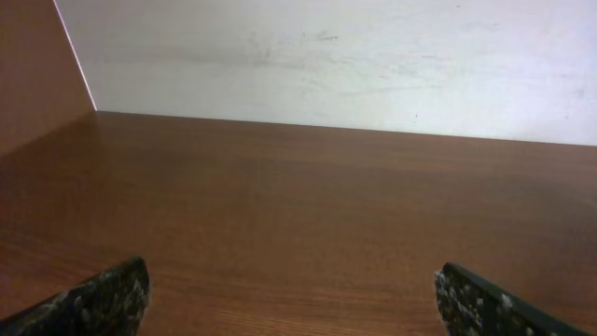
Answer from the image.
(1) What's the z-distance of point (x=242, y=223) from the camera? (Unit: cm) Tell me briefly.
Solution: 37.0 cm from the camera.
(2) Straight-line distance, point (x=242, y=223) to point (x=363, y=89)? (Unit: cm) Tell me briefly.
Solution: Just about 36.0 cm.
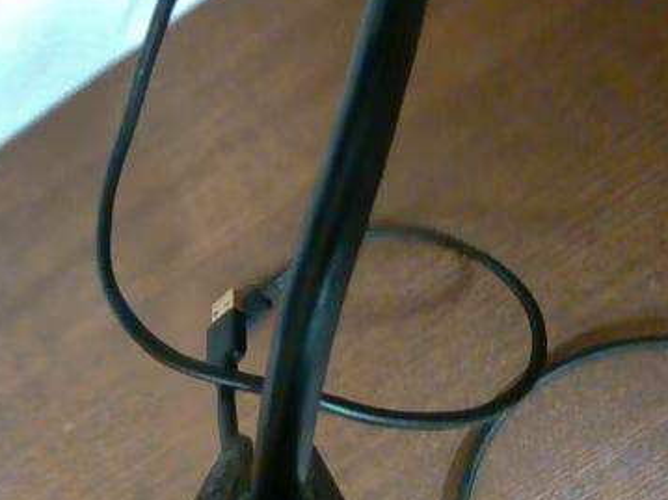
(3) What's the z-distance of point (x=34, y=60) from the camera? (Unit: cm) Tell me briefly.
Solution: 33.4 cm from the camera.
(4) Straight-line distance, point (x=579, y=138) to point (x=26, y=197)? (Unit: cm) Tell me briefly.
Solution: Just about 31.0 cm.
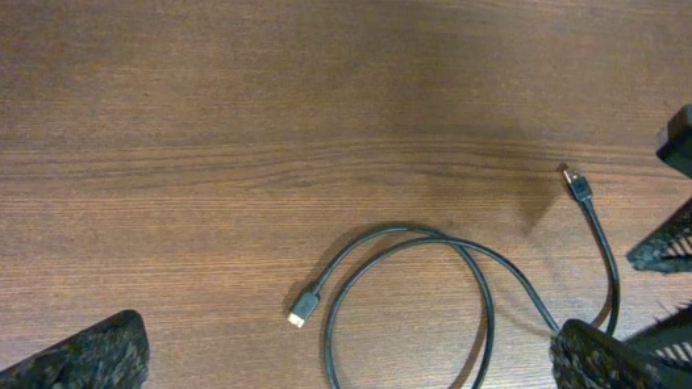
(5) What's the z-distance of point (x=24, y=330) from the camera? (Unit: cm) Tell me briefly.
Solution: 29.6 cm from the camera.
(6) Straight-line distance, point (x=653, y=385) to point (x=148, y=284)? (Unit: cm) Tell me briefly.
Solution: Just about 31.4 cm.
